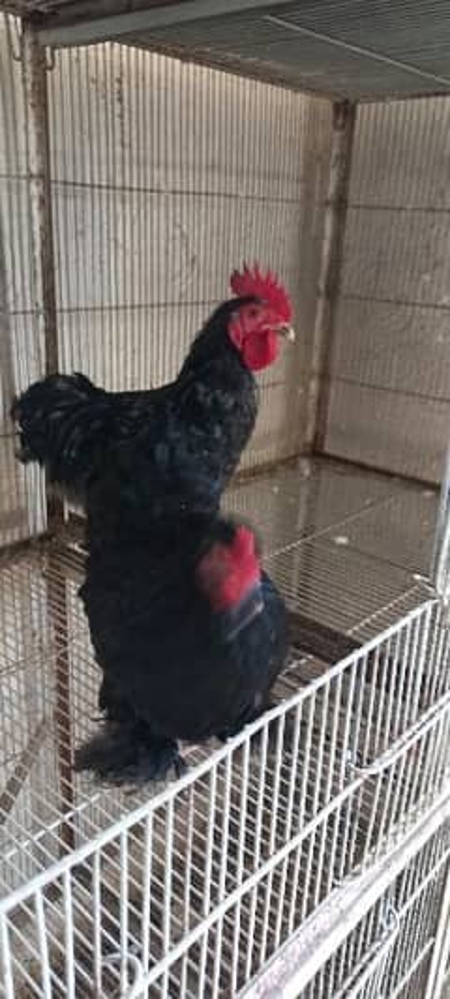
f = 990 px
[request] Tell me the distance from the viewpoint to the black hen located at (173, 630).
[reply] roughly 33.3 in
